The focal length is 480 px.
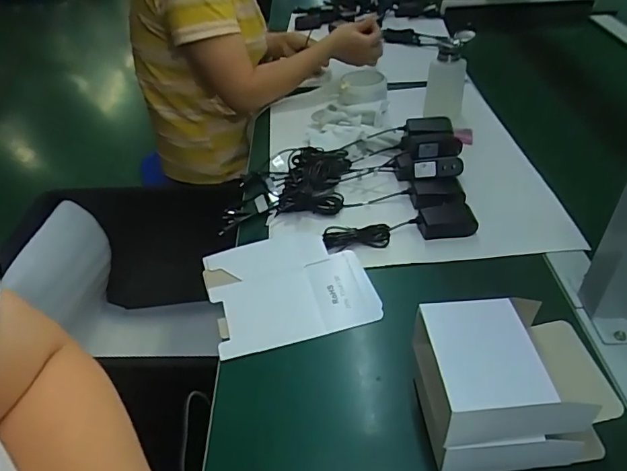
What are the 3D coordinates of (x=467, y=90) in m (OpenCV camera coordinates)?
(0.294, -0.278, 0.922)

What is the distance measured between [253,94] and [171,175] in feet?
0.908

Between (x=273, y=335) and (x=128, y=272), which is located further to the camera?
(x=128, y=272)

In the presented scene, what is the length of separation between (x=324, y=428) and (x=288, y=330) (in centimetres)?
11.4

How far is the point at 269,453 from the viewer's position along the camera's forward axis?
470mm

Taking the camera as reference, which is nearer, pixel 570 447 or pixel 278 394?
pixel 570 447

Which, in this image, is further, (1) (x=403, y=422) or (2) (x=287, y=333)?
(2) (x=287, y=333)

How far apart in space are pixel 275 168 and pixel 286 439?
431mm

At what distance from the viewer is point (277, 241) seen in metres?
0.644

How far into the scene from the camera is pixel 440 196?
676 mm

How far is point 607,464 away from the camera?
0.467 metres

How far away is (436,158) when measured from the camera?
0.694 meters

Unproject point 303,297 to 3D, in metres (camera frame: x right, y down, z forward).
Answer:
(-0.012, 0.074, 0.573)

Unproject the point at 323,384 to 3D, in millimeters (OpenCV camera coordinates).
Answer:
(11, 154, 499)

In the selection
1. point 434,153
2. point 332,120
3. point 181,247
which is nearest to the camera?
point 434,153

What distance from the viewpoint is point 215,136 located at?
1043 mm

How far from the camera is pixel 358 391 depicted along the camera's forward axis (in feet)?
1.601

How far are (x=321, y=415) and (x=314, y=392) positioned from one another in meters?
0.025

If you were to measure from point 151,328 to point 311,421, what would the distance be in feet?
2.465

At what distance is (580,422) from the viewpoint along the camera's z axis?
14.68 inches

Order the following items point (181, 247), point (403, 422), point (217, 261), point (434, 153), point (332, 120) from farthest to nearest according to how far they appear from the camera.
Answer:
1. point (181, 247)
2. point (332, 120)
3. point (434, 153)
4. point (217, 261)
5. point (403, 422)

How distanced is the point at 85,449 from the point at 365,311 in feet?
1.173

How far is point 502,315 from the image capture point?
408mm
